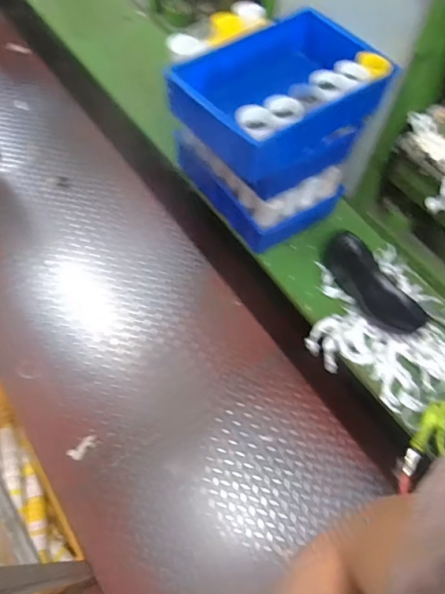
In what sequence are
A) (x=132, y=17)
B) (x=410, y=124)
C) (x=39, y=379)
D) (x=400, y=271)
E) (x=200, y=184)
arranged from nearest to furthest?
(x=410, y=124)
(x=400, y=271)
(x=200, y=184)
(x=39, y=379)
(x=132, y=17)

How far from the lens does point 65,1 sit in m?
1.571

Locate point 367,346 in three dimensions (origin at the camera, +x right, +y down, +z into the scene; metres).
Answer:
(0.331, 0.114, 1.014)

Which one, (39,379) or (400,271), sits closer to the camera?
(400,271)

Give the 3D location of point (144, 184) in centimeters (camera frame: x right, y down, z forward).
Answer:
(-29.9, -43.4, 173.4)

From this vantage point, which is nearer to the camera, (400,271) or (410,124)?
(410,124)

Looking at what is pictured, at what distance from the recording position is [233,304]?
148.3 cm

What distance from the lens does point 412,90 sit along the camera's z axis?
92.1 cm

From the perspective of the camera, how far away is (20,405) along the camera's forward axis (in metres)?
1.372

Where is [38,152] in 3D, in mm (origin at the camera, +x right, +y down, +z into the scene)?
(-714, -559, 1750)

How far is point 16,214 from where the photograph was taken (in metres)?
1.655

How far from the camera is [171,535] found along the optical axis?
1.203 metres

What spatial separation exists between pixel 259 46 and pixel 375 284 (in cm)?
61.7

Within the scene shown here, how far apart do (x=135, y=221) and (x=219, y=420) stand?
800 mm

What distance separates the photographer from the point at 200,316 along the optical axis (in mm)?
1476

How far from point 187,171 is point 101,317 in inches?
22.34

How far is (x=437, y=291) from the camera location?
110.9cm

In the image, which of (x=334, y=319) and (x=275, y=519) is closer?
(x=334, y=319)

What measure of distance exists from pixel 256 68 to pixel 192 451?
3.298ft

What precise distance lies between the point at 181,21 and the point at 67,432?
1372 millimetres

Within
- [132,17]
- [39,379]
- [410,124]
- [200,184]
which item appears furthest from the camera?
[132,17]

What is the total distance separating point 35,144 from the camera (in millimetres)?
1760

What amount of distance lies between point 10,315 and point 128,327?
14.55 inches
